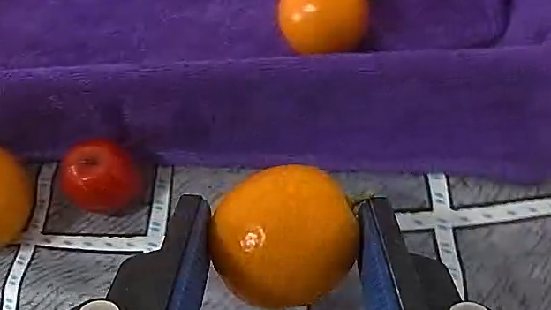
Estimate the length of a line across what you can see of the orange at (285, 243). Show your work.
True size ≈ 3.0 cm
Opposite edges: (263, 171), (304, 305)
Size in the image = √((304 - 263)² + (305 - 171)²) = 140 px
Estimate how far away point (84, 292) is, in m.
0.138
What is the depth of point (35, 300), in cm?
13.6
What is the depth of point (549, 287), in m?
0.124
